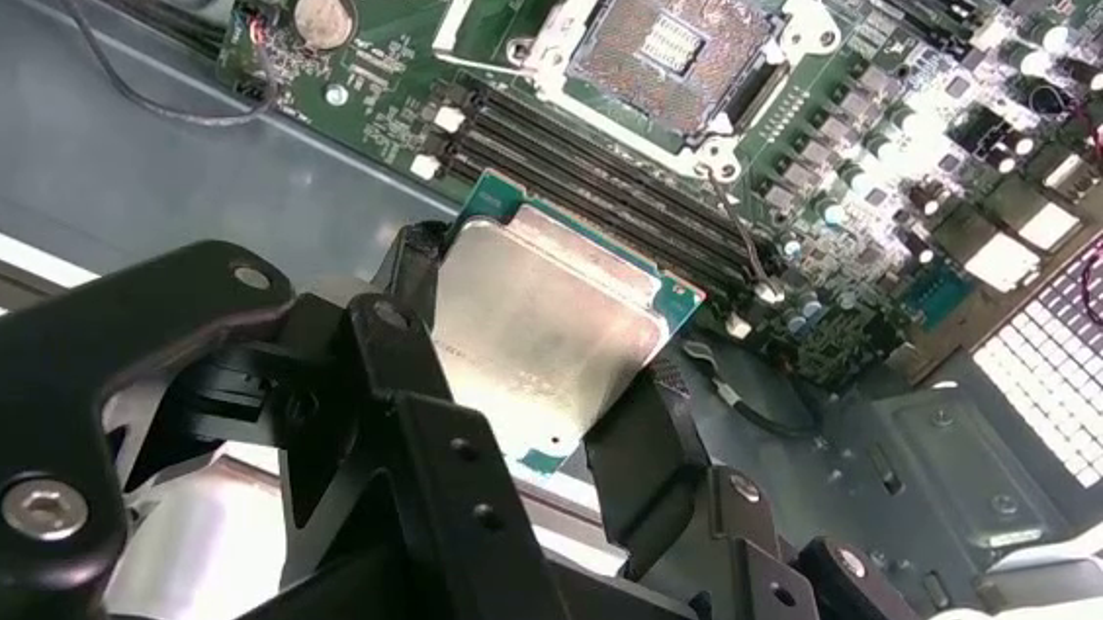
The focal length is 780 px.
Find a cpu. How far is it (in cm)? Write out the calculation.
Location: (546, 321)
Endpoints: (437, 275), (626, 387)
Span in the image = sqrt((626 - 437)^2 + (387 - 275)^2) = 220 px
Physical span: about 4.3 cm
Depth = focal length * physical span / span in the image = 780 * 4.3 / 220 = 15.2 cm
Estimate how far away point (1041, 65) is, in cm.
27.1
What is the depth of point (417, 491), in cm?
8.1
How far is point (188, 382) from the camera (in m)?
0.104
